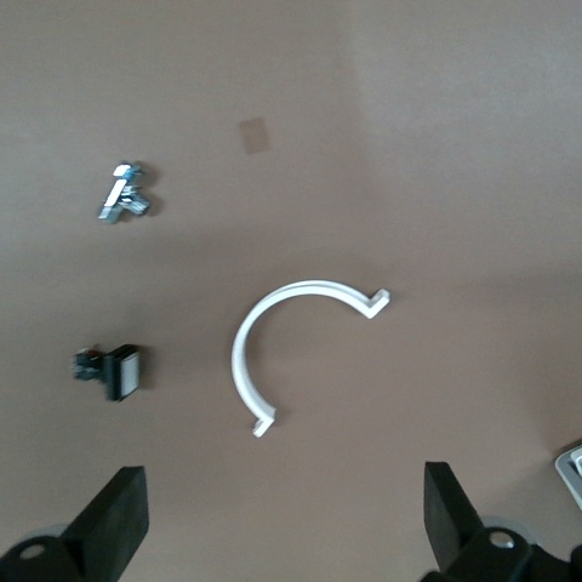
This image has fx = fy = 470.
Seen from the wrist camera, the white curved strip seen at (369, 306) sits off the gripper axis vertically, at 2.7 cm up.
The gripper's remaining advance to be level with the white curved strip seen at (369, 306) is 29.0 cm.
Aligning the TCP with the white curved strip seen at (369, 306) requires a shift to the right.
